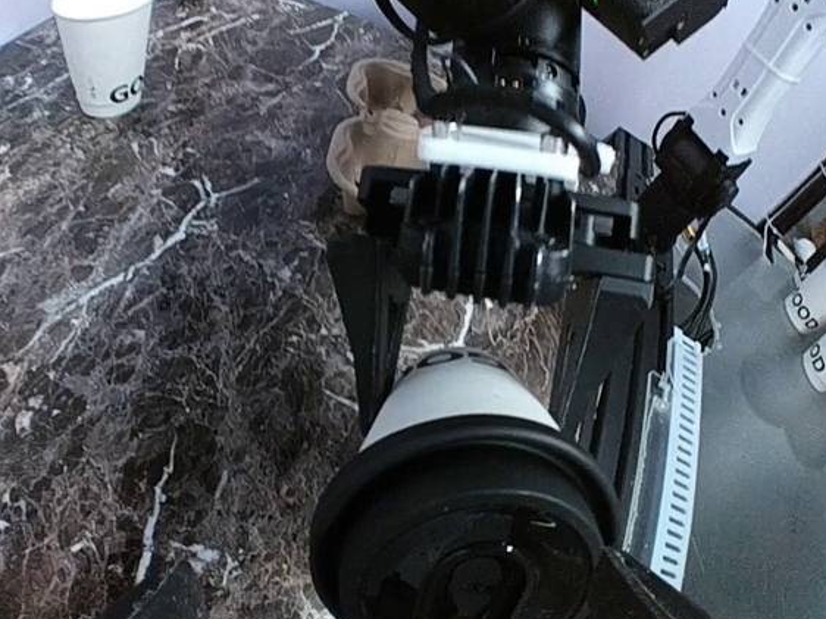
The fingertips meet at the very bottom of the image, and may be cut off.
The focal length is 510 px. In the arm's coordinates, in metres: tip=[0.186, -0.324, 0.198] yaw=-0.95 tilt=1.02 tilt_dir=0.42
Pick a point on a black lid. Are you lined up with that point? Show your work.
Black lid: at (459, 538)
Going straight down, the gripper lands at: (366, 596)
Error right in the image ≈ 0.018 m
Error up in the image ≈ 0.013 m
Image right, in the arm's axes = (cos(yaw), sin(yaw)) = (cos(-0.95), sin(-0.95)) = (0.582, -0.813)
Image up, in the arm's axes = (-sin(yaw), cos(yaw)) = (0.813, 0.582)
Move = error right * image right + error up * image up = 0.018 * (0.582, -0.813) + 0.013 * (0.813, 0.582) = (0.021, -0.007) m
New position = tip + move = (0.186, -0.324) + (0.021, -0.007) = (0.207, -0.331) m
Distance to move = sqrt(0.021^2 + (-0.007)^2) = 0.022 m
Lined up (within 0.02 m)? 0.022 >= 0.02, so no
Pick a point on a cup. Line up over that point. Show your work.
Cup: at (102, 12)
Going straight down, the gripper lands at: (366, 596)
Error right in the image ≈ -0.205 m
Error up in the image ≈ 0.357 m
Image right, in the arm's axes = (cos(yaw), sin(yaw)) = (cos(-0.95), sin(-0.95)) = (0.582, -0.813)
Image up, in the arm's axes = (-sin(yaw), cos(yaw)) = (0.813, 0.582)
Move = error right * image right + error up * image up = -0.205 * (0.582, -0.813) + 0.357 * (0.813, 0.582) = (0.171, 0.374) m
New position = tip + move = (0.186, -0.324) + (0.171, 0.374) = (0.357, 0.050) m
Distance to move = sqrt(0.171^2 + 0.374^2) = 0.411 m
Already lined up (within 0.02 m)? 0.411 >= 0.02, so no
